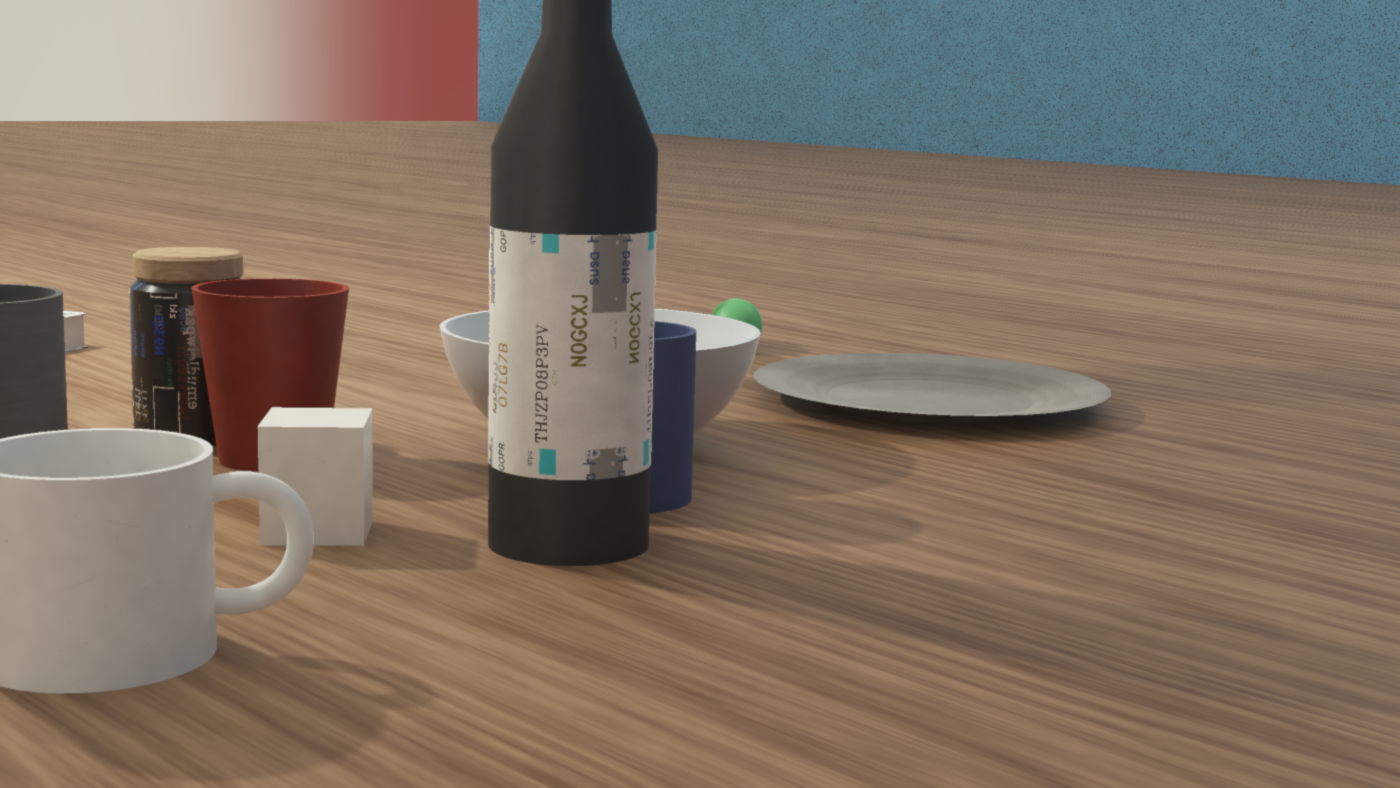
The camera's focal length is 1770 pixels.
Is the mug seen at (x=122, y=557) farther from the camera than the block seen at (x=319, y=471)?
No
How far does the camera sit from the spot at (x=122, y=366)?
1.27 m
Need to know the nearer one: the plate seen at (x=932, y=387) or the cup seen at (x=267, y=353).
The cup
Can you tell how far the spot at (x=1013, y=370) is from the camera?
1.29 m
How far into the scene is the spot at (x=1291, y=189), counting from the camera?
3.83 m
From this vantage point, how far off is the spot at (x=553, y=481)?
0.79 m
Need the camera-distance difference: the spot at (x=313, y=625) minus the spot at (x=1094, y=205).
-2.47 m
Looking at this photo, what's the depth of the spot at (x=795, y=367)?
1.27 m
